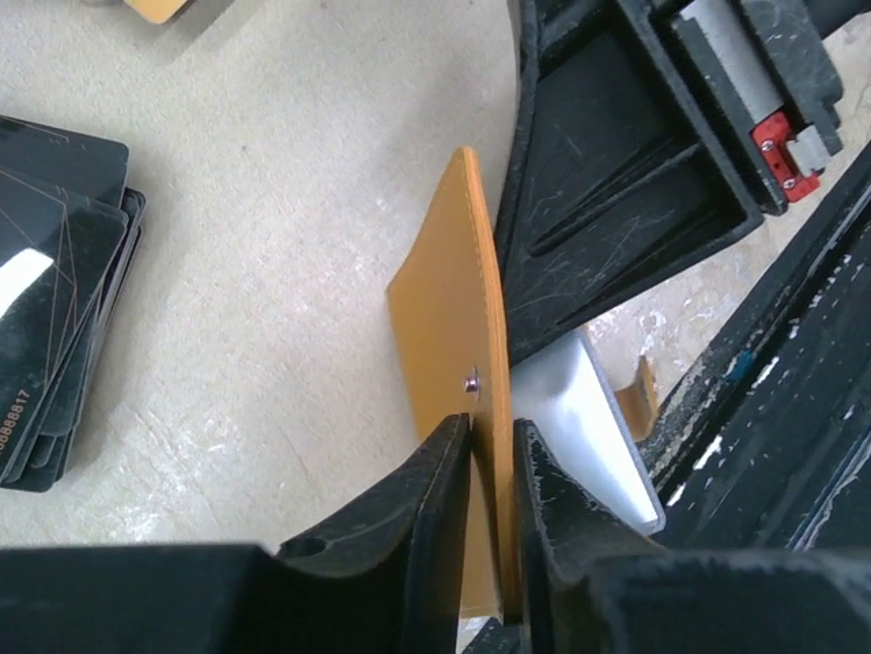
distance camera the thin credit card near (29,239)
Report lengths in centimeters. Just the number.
16.8

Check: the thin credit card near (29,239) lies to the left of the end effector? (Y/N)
Y

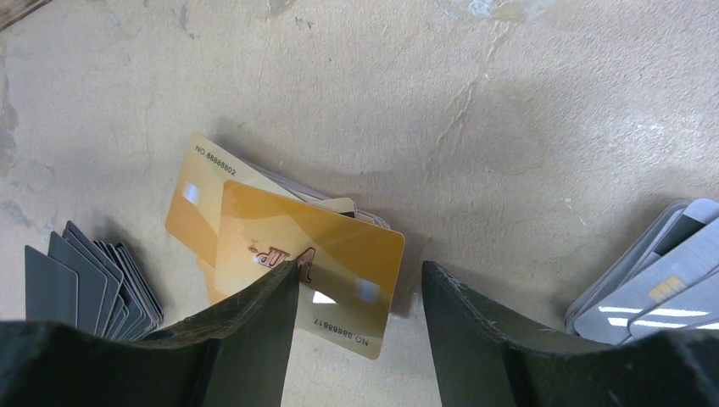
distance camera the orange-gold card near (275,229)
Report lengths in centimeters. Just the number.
15.1

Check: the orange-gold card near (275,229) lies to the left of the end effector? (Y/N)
Y

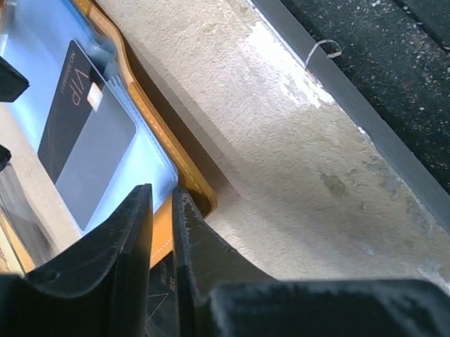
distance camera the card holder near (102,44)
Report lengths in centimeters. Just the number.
17.0

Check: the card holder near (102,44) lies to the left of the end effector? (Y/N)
Y

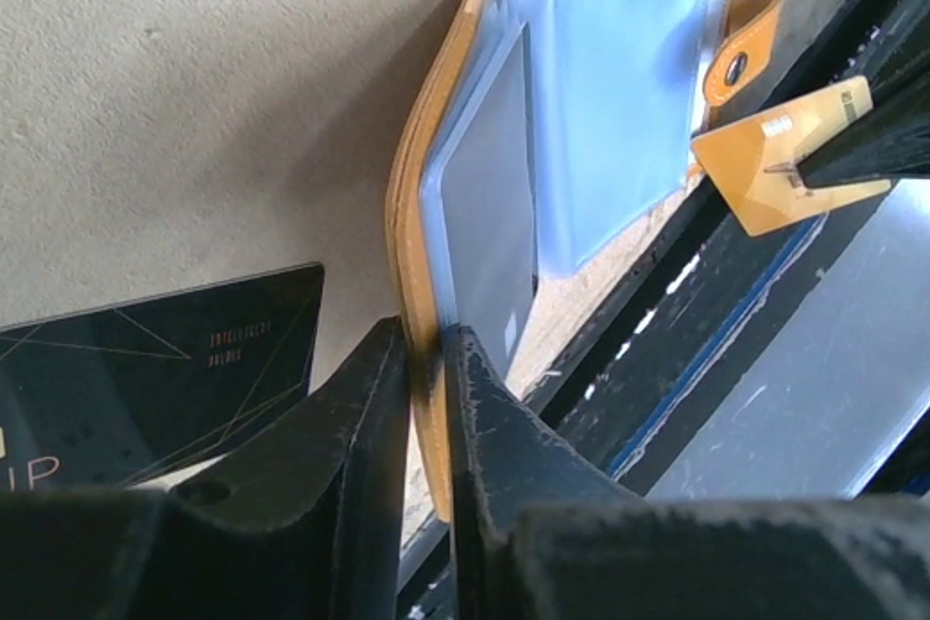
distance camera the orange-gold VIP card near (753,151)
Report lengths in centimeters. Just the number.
25.0

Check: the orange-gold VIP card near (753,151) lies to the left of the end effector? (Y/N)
N

